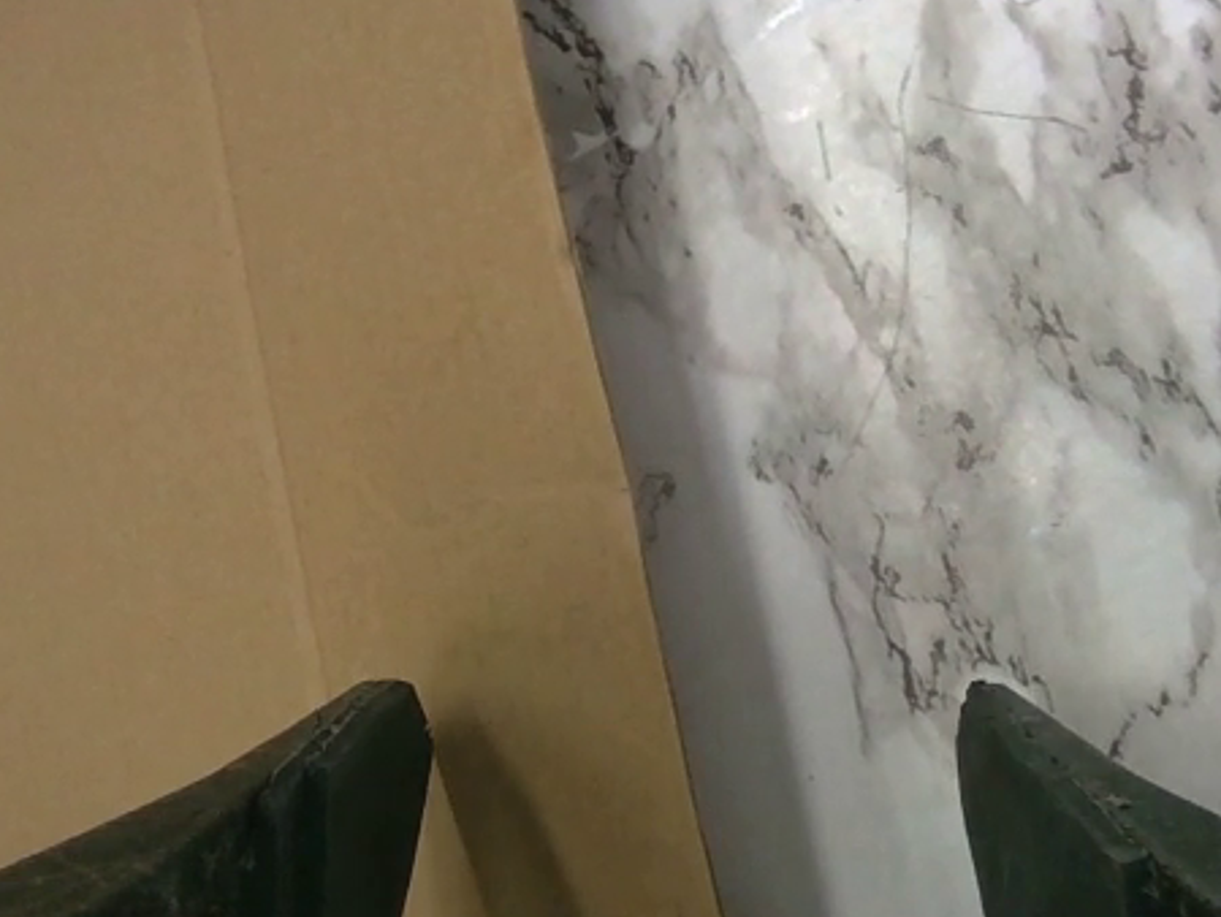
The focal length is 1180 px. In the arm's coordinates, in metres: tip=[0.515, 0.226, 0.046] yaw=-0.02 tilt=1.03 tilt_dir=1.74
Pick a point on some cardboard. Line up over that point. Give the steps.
Cardboard: pixel (93, 440)
Going straight down, the gripper lands at: (749, 706)
Gap right in the picture ~ -0.115 m
Gap up in the picture ~ 0.046 m
Picture right, in the arm's axes = (cos(yaw), sin(yaw)) = (cos(-0.02), sin(-0.02)) = (1.000, -0.020)
Picture up, in the arm's axes = (-sin(yaw), cos(yaw)) = (0.020, 1.000)
Move = gap right * picture right + gap up * picture up = -0.115 * (1.000, -0.020) + 0.046 * (0.020, 1.000) = (-0.114, 0.048) m
Goal = tip + move = (0.515, 0.226) + (-0.114, 0.048) = (0.401, 0.274) m
Length of the move = sqrt((-0.114)**2 + 0.048**2) = 0.124 m
Lined up before the move (within 0.02 m)? 0.124 >= 0.02, so no
